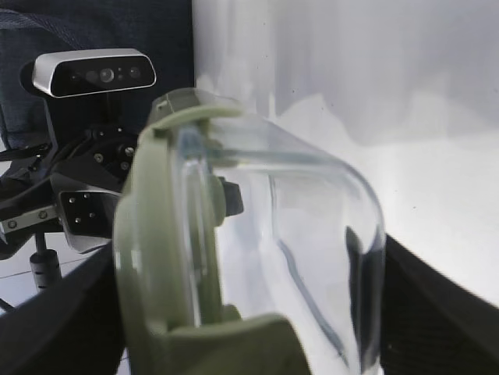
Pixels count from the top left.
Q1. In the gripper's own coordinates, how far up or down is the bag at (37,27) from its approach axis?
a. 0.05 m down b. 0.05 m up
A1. b

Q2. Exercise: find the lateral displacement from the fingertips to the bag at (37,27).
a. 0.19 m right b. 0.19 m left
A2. b

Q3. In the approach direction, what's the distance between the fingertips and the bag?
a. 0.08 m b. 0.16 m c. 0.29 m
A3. c

